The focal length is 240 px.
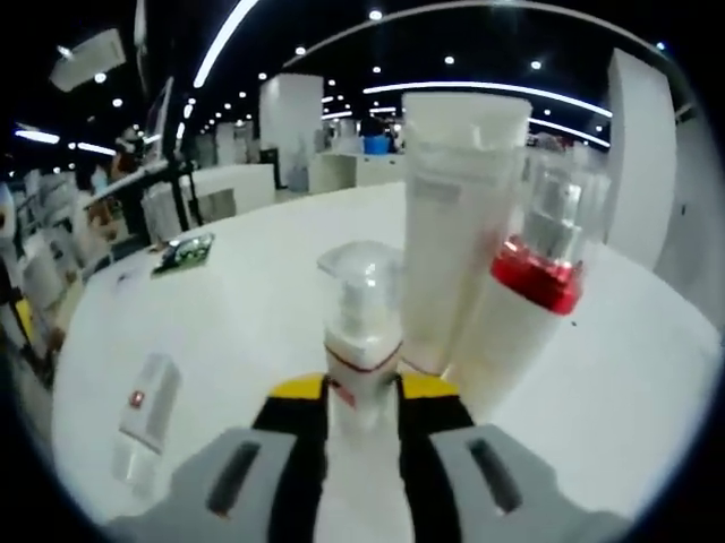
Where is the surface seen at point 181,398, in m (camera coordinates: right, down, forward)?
(-0.147, 0.105, 0.128)

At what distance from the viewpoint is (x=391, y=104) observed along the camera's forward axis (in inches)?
184.04

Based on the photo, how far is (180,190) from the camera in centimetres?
59.5

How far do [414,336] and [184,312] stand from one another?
0.258 m

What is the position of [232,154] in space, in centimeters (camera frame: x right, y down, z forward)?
(-289.0, -256.9, 424.6)

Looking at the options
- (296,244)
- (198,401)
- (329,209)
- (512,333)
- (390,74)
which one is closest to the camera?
(512,333)

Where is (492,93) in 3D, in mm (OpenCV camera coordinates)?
(2795, -3825, 3482)

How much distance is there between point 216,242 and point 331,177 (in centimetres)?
346.1

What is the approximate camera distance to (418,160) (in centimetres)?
9.6

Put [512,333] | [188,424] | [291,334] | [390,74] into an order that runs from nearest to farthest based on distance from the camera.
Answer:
[512,333]
[188,424]
[291,334]
[390,74]

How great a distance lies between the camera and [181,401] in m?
0.126

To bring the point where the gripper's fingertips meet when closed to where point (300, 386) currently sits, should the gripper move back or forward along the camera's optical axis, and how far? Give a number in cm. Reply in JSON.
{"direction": "back", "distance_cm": 3.8}

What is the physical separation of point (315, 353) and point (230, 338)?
3.42 inches

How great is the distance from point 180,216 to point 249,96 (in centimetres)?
521.7

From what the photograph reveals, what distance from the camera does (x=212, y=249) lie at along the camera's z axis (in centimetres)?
37.0

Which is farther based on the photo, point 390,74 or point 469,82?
point 390,74

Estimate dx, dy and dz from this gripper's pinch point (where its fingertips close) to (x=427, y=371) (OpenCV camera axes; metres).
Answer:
(0.029, 0.008, 0.006)

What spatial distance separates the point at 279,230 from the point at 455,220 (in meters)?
0.409

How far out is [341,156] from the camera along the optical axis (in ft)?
11.302

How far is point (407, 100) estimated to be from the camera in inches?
3.53

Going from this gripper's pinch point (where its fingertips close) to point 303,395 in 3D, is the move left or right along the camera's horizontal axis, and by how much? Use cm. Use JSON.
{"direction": "left", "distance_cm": 3.5}

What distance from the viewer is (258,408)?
0.137 metres

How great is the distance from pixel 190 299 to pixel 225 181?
176.5 centimetres

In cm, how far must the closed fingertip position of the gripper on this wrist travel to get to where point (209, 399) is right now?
13.9

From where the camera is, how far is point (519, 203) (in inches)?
2.80

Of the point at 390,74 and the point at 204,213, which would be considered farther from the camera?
the point at 390,74
